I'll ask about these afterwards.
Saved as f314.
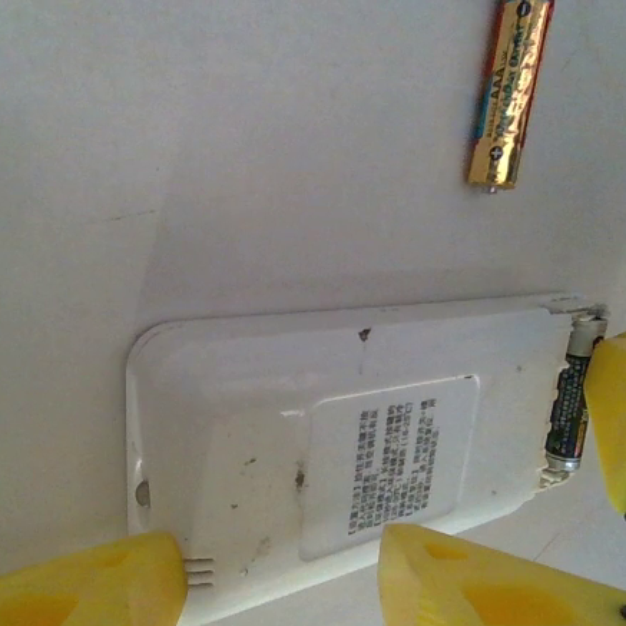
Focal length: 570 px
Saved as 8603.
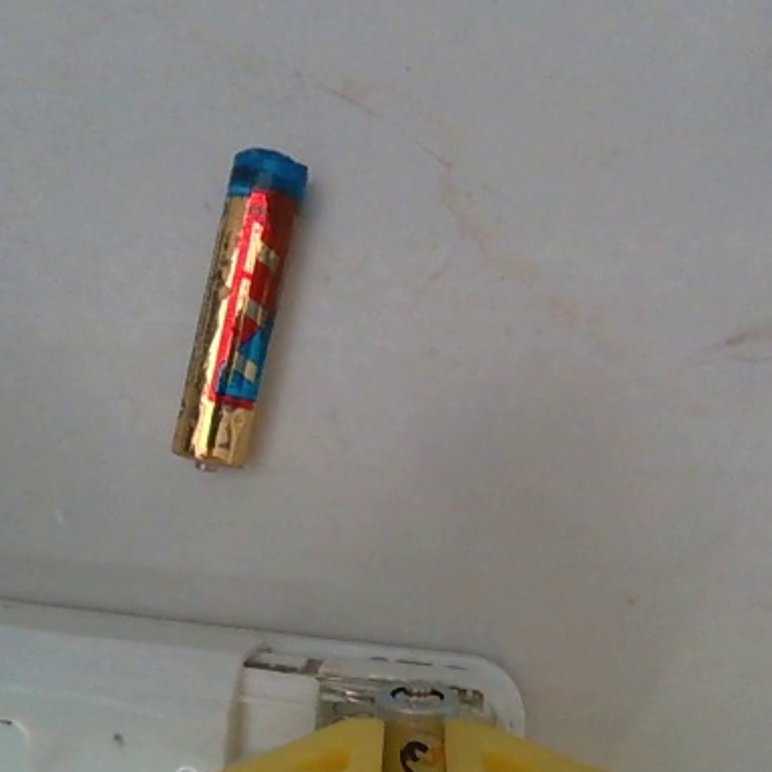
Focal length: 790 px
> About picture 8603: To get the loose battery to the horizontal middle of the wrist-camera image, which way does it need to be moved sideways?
right
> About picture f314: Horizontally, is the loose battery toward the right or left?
right
